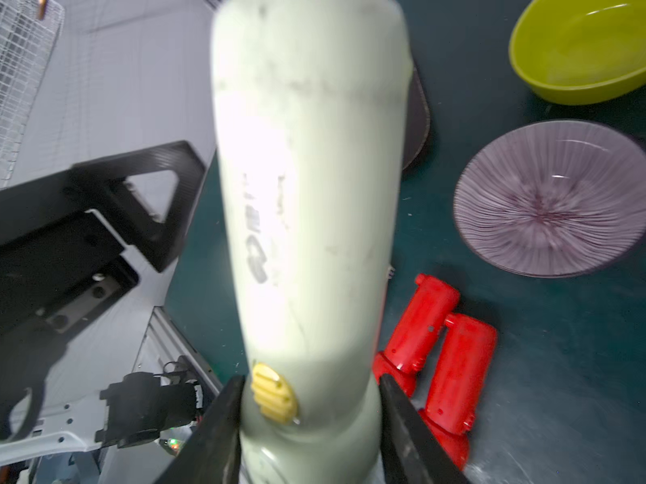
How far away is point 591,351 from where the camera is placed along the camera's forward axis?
21.9 cm

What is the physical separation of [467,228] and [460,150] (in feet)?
0.377

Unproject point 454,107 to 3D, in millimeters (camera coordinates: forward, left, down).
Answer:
(326, -153, -148)

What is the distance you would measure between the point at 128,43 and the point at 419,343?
73.6 cm

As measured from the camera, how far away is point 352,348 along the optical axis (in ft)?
0.223

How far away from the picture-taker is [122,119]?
55.4 cm

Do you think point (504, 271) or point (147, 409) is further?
point (147, 409)

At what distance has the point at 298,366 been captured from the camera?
6.6 centimetres

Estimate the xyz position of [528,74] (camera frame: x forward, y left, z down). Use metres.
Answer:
(0.248, -0.180, -0.138)

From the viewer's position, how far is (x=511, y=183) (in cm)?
25.1

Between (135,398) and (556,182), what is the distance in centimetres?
55.2

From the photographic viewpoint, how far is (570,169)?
0.239m

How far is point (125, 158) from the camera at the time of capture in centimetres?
13.1

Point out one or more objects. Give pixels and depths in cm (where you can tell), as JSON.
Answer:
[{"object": "ribbed glass plate", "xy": [556, 197]}, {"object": "yellow switch", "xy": [274, 397], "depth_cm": 7.0}]

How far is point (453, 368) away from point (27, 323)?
26.9 cm

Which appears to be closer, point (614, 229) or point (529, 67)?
point (614, 229)

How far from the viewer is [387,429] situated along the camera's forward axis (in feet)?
0.284

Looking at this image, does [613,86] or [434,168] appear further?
[434,168]
